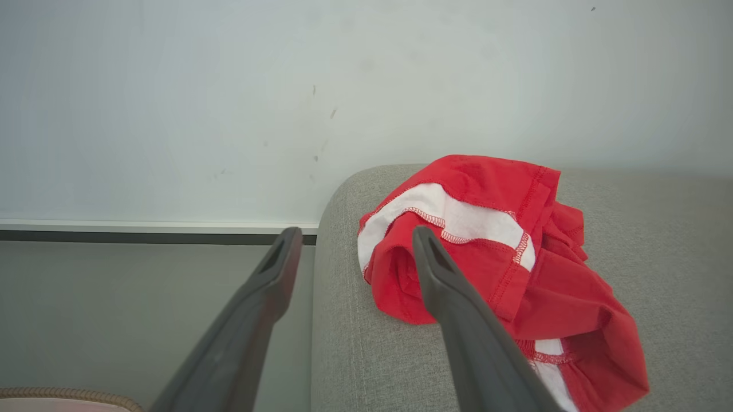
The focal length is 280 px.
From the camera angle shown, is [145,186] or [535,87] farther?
[145,186]

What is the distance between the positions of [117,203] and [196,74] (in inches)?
13.68

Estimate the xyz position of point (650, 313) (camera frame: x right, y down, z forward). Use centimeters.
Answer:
(25.0, 7.5, 23.3)

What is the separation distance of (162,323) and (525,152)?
776 millimetres

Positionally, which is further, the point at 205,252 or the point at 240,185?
the point at 205,252

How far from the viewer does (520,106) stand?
1.550 ft

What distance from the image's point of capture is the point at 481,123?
0.491 m

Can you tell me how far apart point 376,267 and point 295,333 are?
0.409 meters

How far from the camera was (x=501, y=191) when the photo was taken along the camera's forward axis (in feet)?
0.748

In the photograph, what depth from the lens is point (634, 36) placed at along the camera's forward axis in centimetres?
39.4

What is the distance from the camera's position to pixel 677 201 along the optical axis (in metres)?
0.386

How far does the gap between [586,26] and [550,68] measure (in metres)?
0.067

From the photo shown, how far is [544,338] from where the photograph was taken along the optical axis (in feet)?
0.589

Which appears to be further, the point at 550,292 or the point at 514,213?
the point at 514,213

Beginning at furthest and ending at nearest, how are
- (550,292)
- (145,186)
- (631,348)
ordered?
1. (145,186)
2. (550,292)
3. (631,348)

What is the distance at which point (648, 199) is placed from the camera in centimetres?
37.7

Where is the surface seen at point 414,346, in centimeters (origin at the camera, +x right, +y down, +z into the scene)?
(3.7, 9.1, 21.3)

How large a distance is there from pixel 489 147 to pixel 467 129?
66mm

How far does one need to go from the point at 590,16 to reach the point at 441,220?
0.432m

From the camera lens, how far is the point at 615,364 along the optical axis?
157mm

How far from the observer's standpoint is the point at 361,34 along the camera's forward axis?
1.259ft

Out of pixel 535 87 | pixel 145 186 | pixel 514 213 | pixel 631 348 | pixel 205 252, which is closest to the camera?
pixel 631 348

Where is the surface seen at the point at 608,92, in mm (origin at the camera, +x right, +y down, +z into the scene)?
(415, -235, 457)
